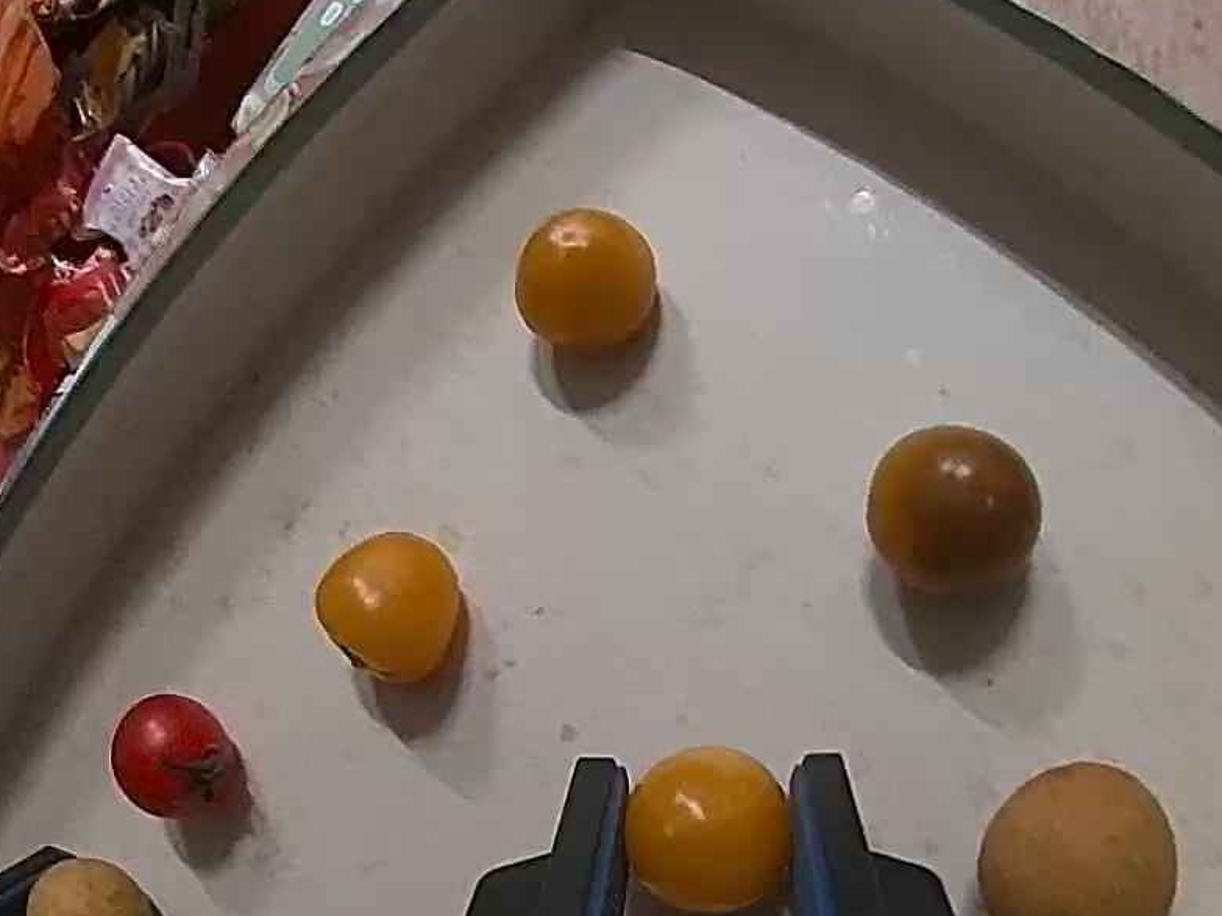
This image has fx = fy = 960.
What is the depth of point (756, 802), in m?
0.11
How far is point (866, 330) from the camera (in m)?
0.14
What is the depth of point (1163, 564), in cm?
12.5
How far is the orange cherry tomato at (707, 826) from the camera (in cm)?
11.9
